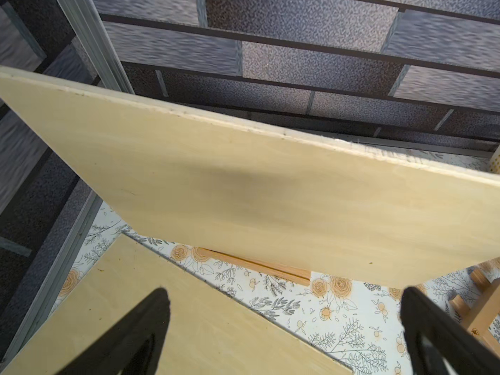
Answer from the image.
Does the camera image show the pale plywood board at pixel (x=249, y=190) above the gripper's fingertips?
yes
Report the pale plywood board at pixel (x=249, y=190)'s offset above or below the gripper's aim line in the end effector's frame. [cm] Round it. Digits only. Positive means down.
3
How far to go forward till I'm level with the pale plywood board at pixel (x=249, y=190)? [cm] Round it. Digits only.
11
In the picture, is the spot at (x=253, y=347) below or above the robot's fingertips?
below
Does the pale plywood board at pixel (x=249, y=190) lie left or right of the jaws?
left
